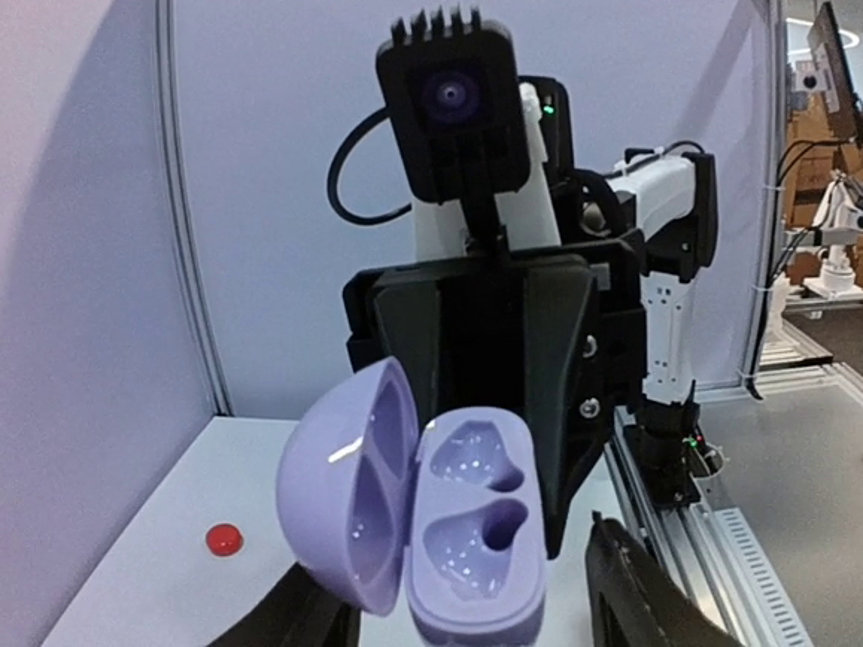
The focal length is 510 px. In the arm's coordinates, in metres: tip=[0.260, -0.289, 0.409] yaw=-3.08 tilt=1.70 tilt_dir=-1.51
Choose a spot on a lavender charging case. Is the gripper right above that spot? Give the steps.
Lavender charging case: pixel (382, 501)
Going straight down, the gripper lands at: (473, 545)
Error right in the picture ~ -0.012 m
Error up in the picture ~ -0.017 m (measured in the arm's xy plane; from this camera angle, the point appears above the landing spot)
Picture right, in the arm's axes = (cos(yaw), sin(yaw)) = (cos(-3.08), sin(-3.08)) = (-0.998, -0.062)
Picture up, in the arm's axes = (-sin(yaw), cos(yaw)) = (0.062, -0.998)
Move = error right * picture right + error up * picture up = -0.012 * (-0.998, -0.062) + (-0.017) * (0.062, -0.998) = (0.011, 0.018) m
Goal = tip + move = (0.260, -0.289) + (0.011, 0.018) = (0.271, -0.271) m
Length of the move = sqrt(0.011**2 + 0.018**2) = 0.021 m
Lined up (within 0.02 m)? 0.021 >= 0.02, so no
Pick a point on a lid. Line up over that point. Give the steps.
Lid: pixel (346, 464)
Going straight down, the gripper lands at: (473, 545)
Error right in the picture ~ -0.015 m
Error up in the picture ~ -0.019 m (measured in the arm's xy plane; from this camera angle, the point appears above the landing spot)
Picture right, in the arm's axes = (cos(yaw), sin(yaw)) = (cos(-3.08), sin(-3.08)) = (-0.998, -0.062)
Picture up, in the arm's axes = (-sin(yaw), cos(yaw)) = (0.062, -0.998)
Move = error right * picture right + error up * picture up = -0.015 * (-0.998, -0.062) + (-0.019) * (0.062, -0.998) = (0.014, 0.020) m
Goal = tip + move = (0.260, -0.289) + (0.014, 0.020) = (0.274, -0.269) m
Length of the move = sqrt(0.014**2 + 0.020**2) = 0.024 m
Lined up before the move (within 0.02 m)? 0.024 >= 0.02, so no
